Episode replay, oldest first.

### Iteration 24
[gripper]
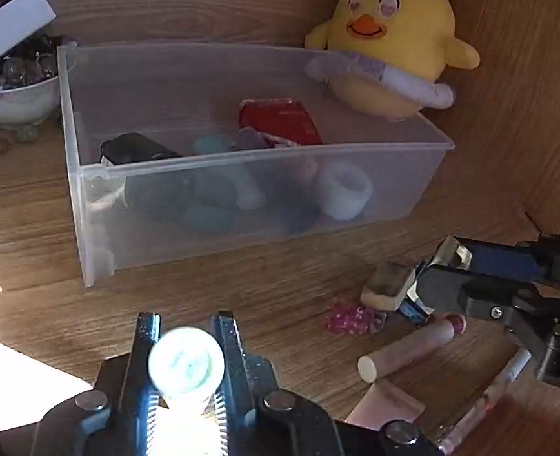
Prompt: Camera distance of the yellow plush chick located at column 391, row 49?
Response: 0.362 m


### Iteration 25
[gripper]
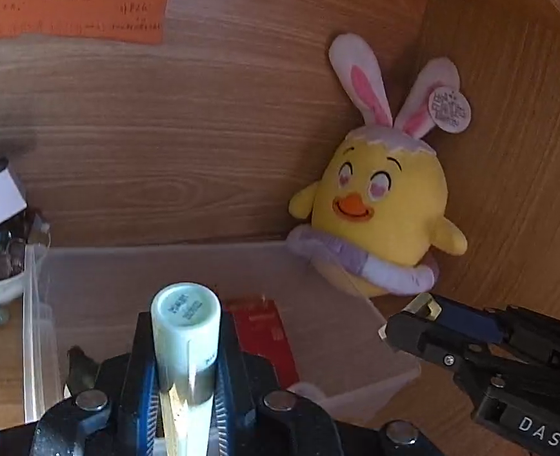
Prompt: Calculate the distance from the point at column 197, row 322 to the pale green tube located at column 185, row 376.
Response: 0.017 m

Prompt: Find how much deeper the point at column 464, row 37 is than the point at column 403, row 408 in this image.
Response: 0.066 m


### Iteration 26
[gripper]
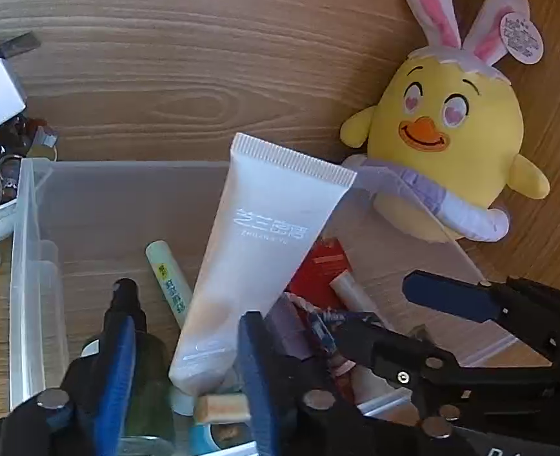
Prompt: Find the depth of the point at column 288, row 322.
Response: 0.218 m

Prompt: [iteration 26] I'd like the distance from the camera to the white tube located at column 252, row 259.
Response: 0.122 m

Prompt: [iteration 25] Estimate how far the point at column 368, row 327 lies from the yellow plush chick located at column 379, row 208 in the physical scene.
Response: 0.120 m

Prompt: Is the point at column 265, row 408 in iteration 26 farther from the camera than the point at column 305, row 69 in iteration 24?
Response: no

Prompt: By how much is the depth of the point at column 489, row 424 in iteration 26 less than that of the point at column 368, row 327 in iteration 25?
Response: 0.214 m

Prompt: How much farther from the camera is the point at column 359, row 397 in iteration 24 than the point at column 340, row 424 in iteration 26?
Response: 0.121 m

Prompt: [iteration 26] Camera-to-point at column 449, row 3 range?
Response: 0.310 m

